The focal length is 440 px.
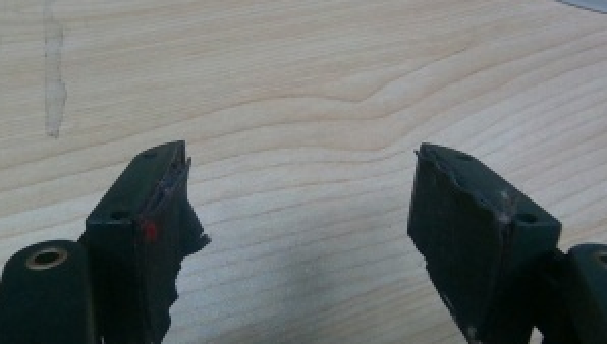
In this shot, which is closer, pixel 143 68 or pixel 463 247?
pixel 463 247

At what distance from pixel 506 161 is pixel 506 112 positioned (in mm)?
24

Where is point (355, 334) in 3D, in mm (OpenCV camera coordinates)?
(14, 47, 129)

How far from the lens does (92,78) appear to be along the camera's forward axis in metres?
0.184

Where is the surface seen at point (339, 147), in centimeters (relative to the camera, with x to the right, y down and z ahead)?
(1.3, -0.9, 16.7)

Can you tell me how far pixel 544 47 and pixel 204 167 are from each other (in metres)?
0.157

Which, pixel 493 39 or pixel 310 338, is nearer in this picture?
pixel 310 338

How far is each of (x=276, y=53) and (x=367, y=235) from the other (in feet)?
0.308

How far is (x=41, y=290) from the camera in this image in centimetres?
5.8

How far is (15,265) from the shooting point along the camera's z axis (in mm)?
62

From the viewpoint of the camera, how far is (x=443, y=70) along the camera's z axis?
0.631 ft

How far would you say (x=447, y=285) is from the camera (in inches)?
3.70

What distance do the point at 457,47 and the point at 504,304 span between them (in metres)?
0.147

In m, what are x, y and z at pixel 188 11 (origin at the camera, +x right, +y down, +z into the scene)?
(-0.057, -0.080, 0.212)

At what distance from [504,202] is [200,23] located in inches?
6.69

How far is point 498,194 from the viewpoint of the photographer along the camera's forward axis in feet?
0.275

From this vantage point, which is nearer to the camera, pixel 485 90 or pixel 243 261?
pixel 243 261

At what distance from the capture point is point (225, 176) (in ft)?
0.519

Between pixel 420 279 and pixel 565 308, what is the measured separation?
0.228 feet

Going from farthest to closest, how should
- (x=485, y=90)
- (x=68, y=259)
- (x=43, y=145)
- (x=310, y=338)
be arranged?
(x=485, y=90)
(x=43, y=145)
(x=310, y=338)
(x=68, y=259)

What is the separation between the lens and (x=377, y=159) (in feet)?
0.540

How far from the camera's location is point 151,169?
0.281ft

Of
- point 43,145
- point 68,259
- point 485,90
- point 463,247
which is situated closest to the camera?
point 68,259
